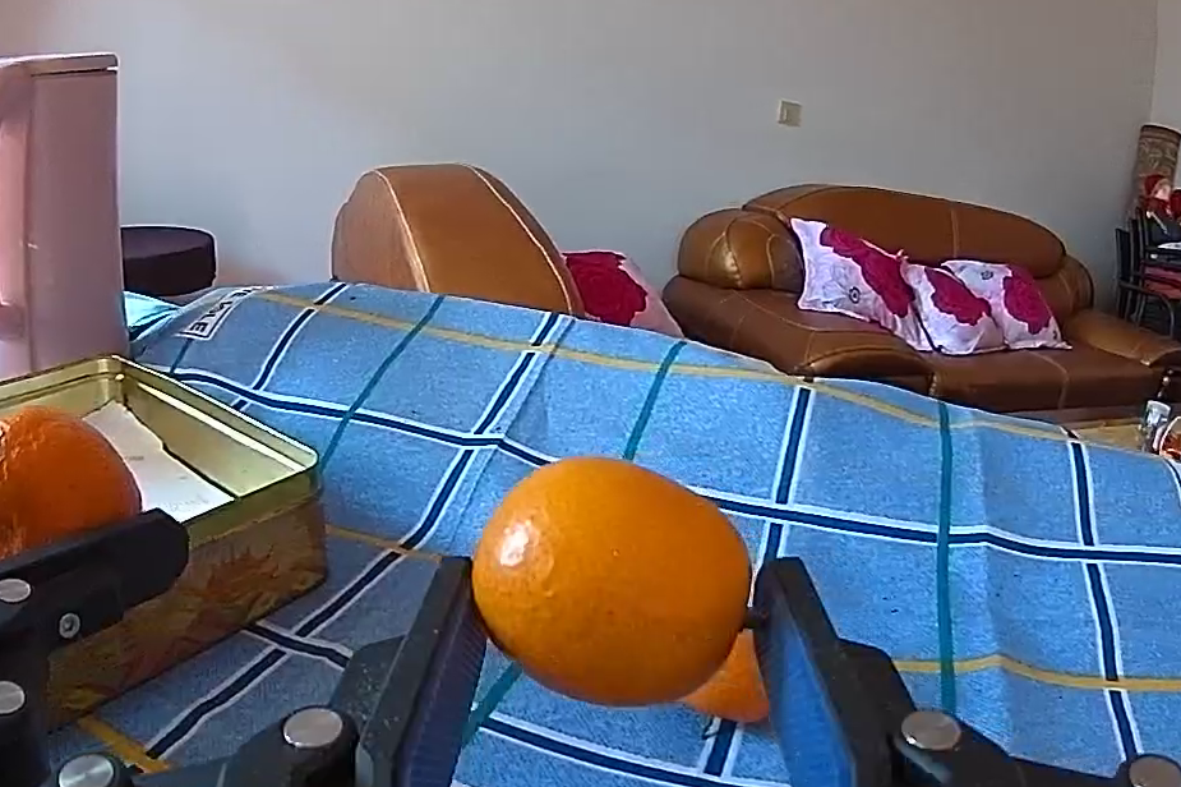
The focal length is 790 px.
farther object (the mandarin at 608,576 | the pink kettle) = the pink kettle
